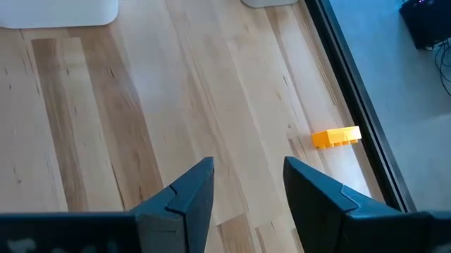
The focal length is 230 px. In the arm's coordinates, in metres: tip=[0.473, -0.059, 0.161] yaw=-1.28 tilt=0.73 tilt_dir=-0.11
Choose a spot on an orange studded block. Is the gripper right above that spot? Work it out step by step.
Orange studded block: at (331, 138)
Spot straight below the gripper: (189, 184)
Gap right in the image ≈ 0.189 m
Gap up in the image ≈ 0.066 m
Image right, in the arm's axes = (cos(yaw), sin(yaw)) = (cos(-1.28), sin(-1.28)) = (0.287, -0.958)
Image up, in the arm's axes = (-sin(yaw), cos(yaw)) = (0.958, 0.287)
Move = gap right × image right + gap up × image up = 0.189 × (0.287, -0.958) + 0.066 × (0.958, 0.287) = (0.117, -0.162) m
New position = tip + move = (0.473, -0.059) + (0.117, -0.162) = (0.590, -0.221) m
Length of the move = √(0.117² + (-0.162)²) = 0.200 m
Lined up (within 0.02 m)? 0.200 ≥ 0.02, so no
